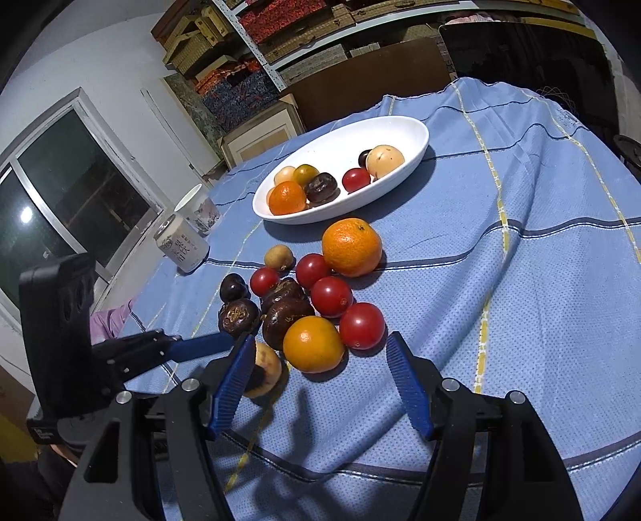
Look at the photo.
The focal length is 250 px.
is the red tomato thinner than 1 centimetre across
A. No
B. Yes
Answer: A
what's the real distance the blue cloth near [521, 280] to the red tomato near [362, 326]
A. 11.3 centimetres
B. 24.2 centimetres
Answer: A
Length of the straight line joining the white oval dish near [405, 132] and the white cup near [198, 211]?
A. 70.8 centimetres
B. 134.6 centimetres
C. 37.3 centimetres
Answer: C
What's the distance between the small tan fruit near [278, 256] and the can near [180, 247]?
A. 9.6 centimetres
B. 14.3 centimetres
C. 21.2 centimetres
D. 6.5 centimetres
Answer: C
